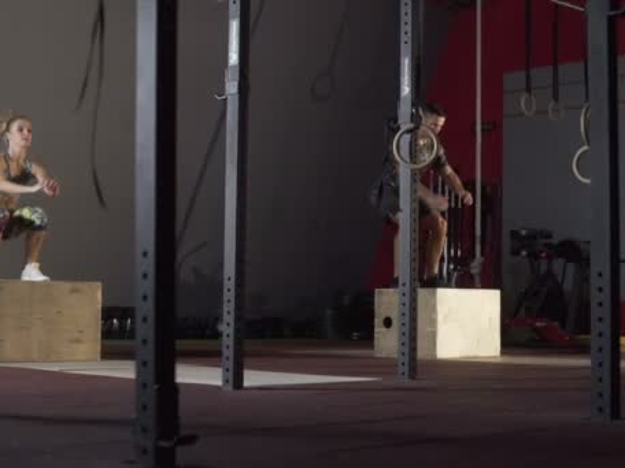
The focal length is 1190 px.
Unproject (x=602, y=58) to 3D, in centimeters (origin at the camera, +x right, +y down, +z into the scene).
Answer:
(81, -49, 334)

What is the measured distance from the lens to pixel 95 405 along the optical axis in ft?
11.4

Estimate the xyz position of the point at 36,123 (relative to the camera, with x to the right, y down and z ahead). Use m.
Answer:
(-1.94, -0.77, 8.32)

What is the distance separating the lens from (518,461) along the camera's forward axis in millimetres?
2372

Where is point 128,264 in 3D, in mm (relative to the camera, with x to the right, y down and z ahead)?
(-1399, 234, 9011)

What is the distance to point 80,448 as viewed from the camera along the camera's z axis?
2.51m

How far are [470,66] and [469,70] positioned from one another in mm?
38

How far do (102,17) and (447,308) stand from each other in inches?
136

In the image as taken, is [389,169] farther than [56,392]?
Yes

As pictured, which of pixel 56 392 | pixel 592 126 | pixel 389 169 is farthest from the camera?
pixel 389 169

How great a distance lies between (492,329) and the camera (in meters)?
7.20

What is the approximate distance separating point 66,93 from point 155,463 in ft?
21.1

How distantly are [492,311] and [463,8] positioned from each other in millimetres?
4284

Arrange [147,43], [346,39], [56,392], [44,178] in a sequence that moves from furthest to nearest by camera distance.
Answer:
[346,39] > [44,178] > [56,392] > [147,43]

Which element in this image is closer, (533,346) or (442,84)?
(533,346)

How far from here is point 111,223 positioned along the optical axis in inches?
347

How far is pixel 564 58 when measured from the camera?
9.85 metres

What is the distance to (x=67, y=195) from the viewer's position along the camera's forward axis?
859 cm

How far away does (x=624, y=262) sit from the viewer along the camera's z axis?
8.92 metres

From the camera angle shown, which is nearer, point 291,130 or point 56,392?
point 56,392

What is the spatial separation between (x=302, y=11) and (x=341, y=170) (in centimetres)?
145

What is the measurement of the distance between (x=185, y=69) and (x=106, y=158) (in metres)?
1.00

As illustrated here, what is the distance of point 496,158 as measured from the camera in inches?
403
